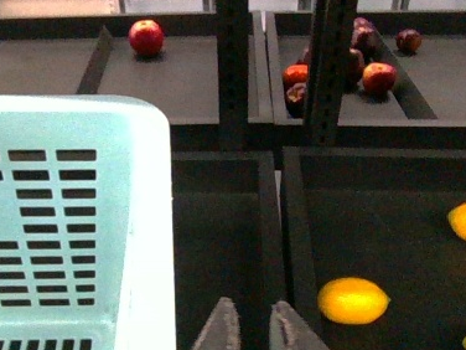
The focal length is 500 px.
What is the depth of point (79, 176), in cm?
31.9
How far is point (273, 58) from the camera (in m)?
1.16
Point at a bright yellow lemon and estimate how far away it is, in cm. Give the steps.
Location: (351, 300)
Endpoints: (353, 277), (353, 323)
Apparent size = 323 - 277 = 46 px
Actual size ≈ 5.7 cm
Distance from the camera = focal length * actual size / apparent size = 500 * 5.7 / 46 = 62.0 cm
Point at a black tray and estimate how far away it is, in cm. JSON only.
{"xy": [364, 212], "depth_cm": 78.2}
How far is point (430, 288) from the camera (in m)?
0.66
